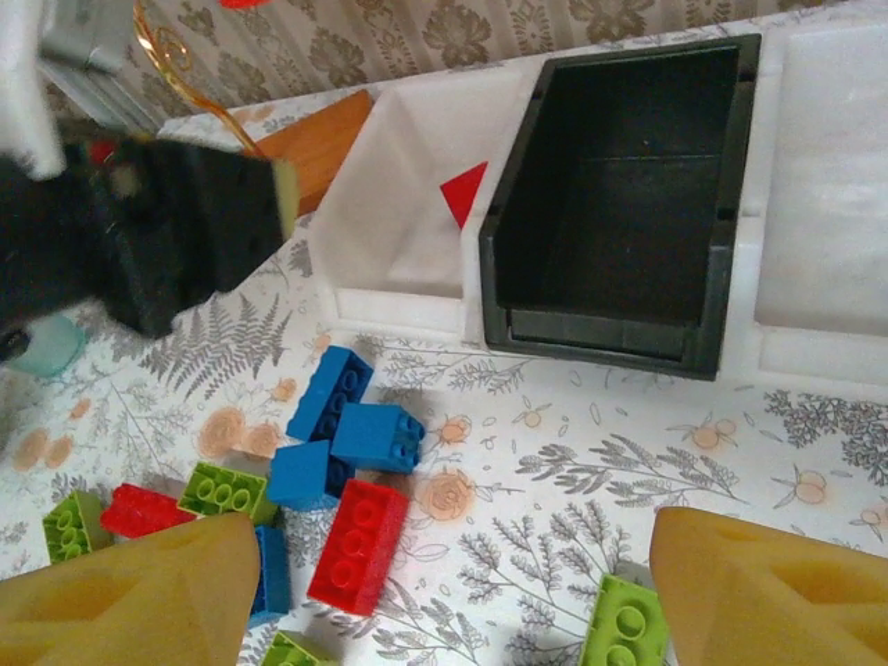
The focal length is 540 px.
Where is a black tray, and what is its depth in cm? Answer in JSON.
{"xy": [625, 181], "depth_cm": 36.4}
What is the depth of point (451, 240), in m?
0.400
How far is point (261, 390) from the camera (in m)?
0.401
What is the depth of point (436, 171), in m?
0.443
